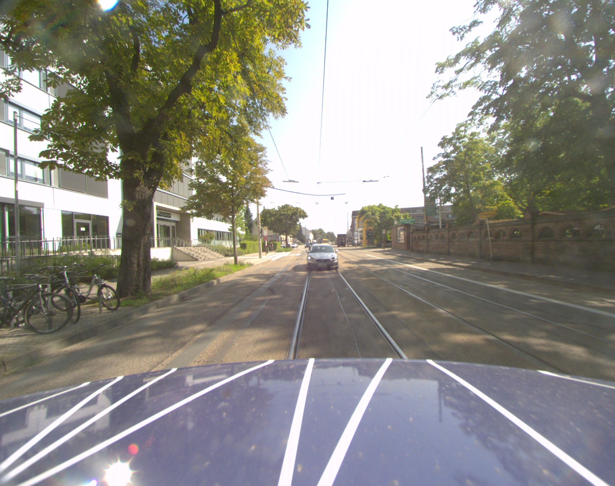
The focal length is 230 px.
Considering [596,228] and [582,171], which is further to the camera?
[582,171]

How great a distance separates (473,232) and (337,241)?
5184cm

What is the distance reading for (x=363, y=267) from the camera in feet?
45.8

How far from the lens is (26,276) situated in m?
8.44

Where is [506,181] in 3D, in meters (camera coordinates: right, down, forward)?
(27.66, -8.55, 31.30)

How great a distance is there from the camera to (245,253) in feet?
97.4

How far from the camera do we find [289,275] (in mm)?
11841

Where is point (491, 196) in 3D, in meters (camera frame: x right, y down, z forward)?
(14.19, -3.57, 17.42)

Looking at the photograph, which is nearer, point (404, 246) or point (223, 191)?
point (223, 191)

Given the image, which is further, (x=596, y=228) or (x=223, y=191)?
(x=223, y=191)

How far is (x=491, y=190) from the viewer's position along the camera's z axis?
17.2m

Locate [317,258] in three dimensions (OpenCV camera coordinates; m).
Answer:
(0.60, 0.87, 13.14)

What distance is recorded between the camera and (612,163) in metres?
12.2

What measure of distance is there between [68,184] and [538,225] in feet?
93.9

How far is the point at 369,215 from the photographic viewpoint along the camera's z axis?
4888cm

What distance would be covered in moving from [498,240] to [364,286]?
10.7 metres

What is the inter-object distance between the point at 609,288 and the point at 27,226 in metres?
28.4

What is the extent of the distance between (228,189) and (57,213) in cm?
1199

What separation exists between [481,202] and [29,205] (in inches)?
1284

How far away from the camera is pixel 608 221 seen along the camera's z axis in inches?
320

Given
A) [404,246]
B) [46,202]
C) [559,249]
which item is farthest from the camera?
[404,246]

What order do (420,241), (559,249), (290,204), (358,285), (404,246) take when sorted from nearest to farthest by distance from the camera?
(358,285)
(559,249)
(420,241)
(404,246)
(290,204)

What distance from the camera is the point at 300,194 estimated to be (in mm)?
23803
